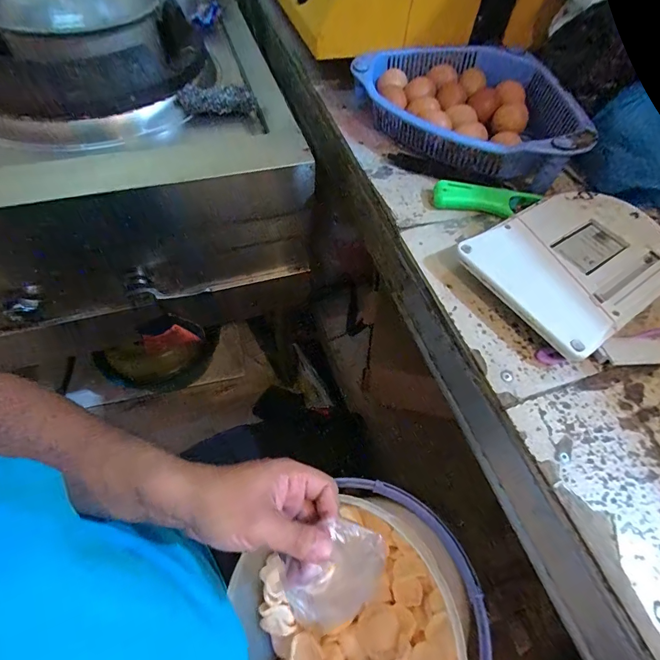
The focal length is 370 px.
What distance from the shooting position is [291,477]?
11.76 inches

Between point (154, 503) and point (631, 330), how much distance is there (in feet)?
1.471

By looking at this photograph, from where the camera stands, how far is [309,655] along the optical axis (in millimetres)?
410

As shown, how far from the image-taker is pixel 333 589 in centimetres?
46.3

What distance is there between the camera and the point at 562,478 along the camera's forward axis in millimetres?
279

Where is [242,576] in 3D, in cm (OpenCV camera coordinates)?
(-10.1, 28.4, 42.7)

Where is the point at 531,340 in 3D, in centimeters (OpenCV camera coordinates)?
(18.7, 1.0, 34.2)

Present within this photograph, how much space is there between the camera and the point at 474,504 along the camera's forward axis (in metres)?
0.648

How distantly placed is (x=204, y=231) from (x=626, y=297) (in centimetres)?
51.1

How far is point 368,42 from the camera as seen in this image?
50.2cm

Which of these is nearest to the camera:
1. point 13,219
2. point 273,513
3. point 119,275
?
point 273,513

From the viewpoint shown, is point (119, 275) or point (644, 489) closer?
point (644, 489)

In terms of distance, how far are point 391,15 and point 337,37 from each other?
0.250ft

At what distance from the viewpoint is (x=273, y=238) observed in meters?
0.606

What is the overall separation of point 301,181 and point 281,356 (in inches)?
26.48

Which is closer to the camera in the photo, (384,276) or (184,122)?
(384,276)

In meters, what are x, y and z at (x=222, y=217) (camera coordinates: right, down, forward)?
(-0.153, -0.161, 0.528)

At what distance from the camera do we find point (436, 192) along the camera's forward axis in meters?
0.431

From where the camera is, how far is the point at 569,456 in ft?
0.942

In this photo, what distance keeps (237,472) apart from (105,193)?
35.4 cm

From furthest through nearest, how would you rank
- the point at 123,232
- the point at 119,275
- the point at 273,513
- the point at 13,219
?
the point at 119,275 → the point at 123,232 → the point at 13,219 → the point at 273,513

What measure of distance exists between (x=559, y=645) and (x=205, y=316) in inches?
29.81

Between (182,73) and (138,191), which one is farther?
(182,73)
